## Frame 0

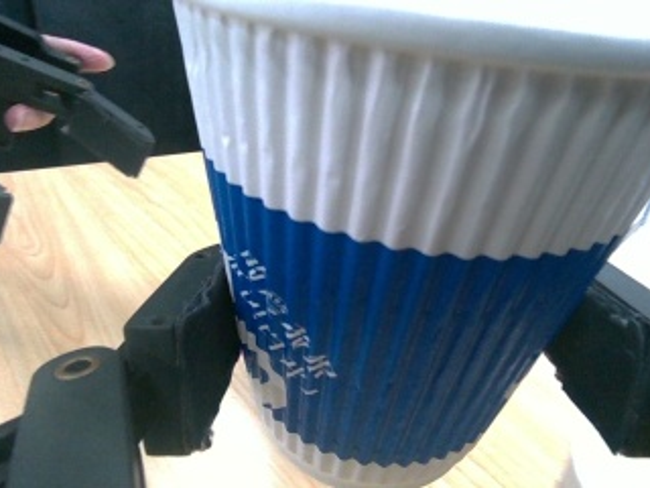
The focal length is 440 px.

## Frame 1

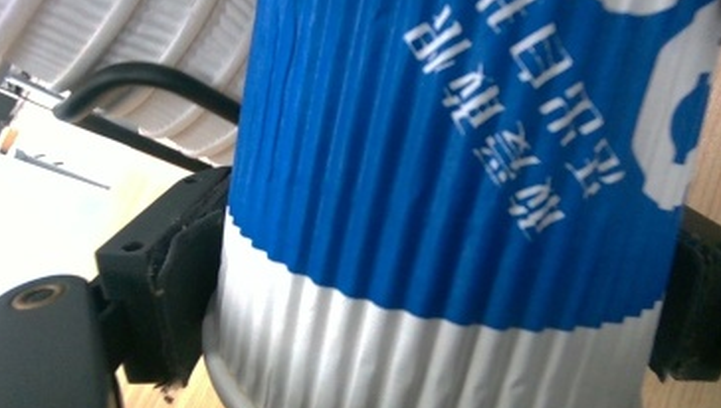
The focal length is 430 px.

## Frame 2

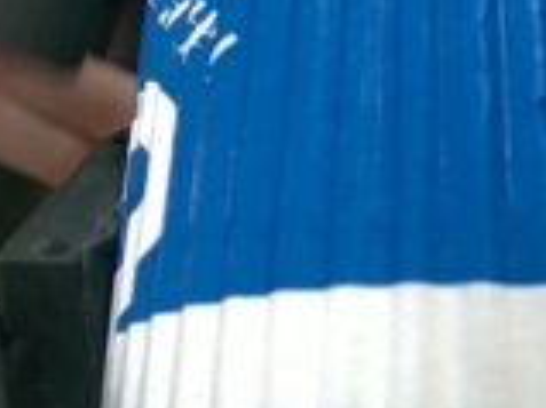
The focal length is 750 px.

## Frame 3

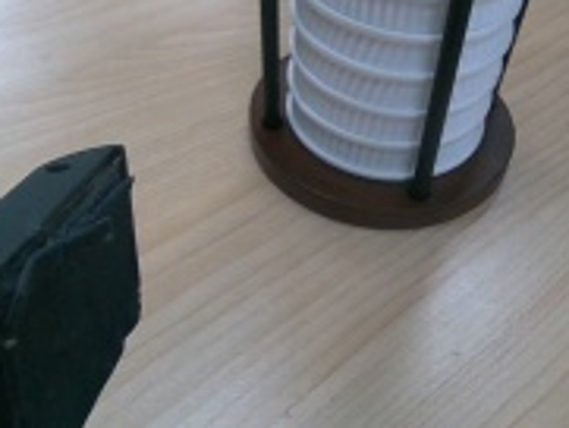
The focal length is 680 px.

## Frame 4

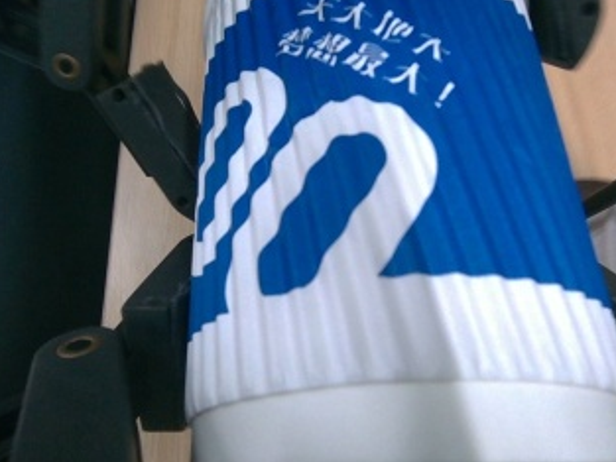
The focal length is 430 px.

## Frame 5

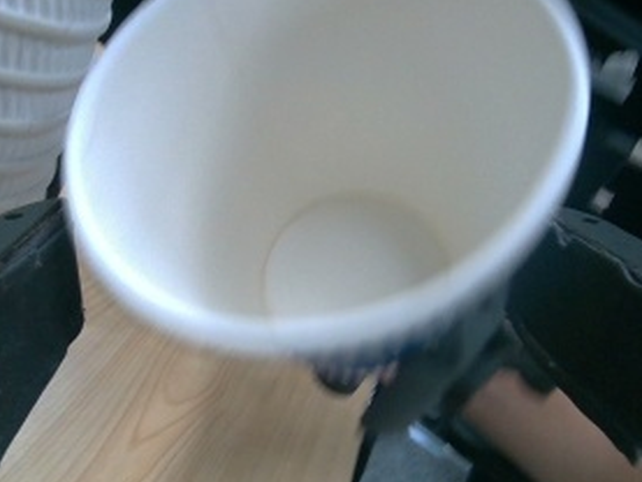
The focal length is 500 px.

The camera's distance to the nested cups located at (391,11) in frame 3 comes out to 19.9cm.
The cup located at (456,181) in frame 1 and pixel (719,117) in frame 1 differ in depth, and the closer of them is the cup located at (456,181) in frame 1.
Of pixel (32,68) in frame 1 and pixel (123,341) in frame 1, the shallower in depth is pixel (123,341) in frame 1.
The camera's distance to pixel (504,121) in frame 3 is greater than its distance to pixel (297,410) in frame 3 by 7.3cm.
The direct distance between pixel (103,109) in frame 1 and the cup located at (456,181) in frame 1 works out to 12.7cm.
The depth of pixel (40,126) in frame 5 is 14.0cm.
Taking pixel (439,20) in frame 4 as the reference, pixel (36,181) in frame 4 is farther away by 19.3cm.
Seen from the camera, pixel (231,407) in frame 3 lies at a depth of 20.2cm.
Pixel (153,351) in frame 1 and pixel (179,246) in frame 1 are 1.7cm apart.
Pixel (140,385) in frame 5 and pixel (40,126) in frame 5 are 14.0cm apart.
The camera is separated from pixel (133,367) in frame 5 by 24.0cm.
